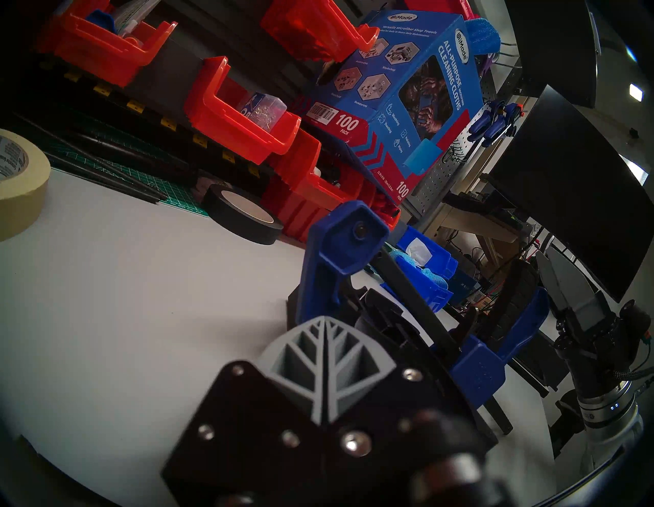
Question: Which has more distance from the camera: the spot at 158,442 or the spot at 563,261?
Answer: the spot at 563,261

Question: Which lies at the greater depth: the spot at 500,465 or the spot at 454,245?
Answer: the spot at 454,245

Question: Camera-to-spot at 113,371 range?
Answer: about 8.1 cm

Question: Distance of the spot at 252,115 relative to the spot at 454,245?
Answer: about 137.2 cm

